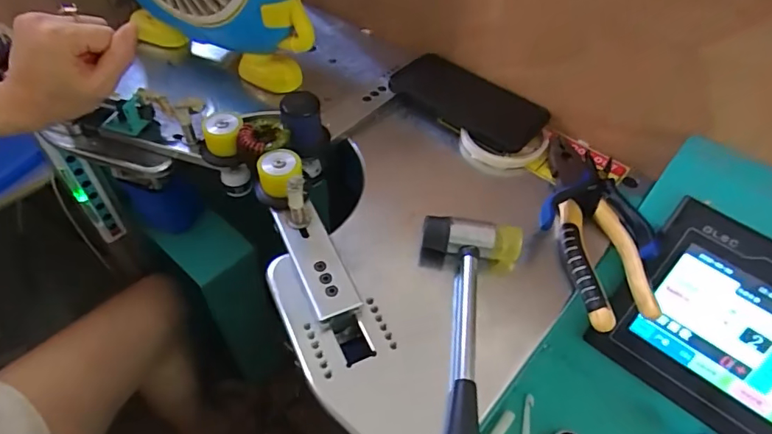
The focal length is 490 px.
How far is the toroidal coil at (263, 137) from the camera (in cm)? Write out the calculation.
Opposite edges: (237, 137), (289, 137)
Physical span parallel to the image plane ≈ 4.5 cm
Apparent span = 289 - 237 = 52 px
Depth = focal length * physical span / apparent span = 490 * 4.5 / 52 = 42.4 cm
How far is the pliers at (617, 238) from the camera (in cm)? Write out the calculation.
Opposite edges: (566, 150), (647, 317)
Physical span parallel to the image plane ≈ 15.1 cm
Apparent span = sqrt((647 - 566)^2 + (317 - 150)^2) = 186 px
Depth = focal length * physical span / apparent span = 490 * 15.1 / 186 = 39.8 cm
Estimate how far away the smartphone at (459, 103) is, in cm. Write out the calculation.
Opposite edges: (398, 70), (534, 137)
Physical span parallel to the image plane ≈ 15.8 cm
Apparent span = sqrt((534 - 398)^2 + (137 - 70)^2) = 152 px
Depth = focal length * physical span / apparent span = 490 * 15.8 / 152 = 50.9 cm
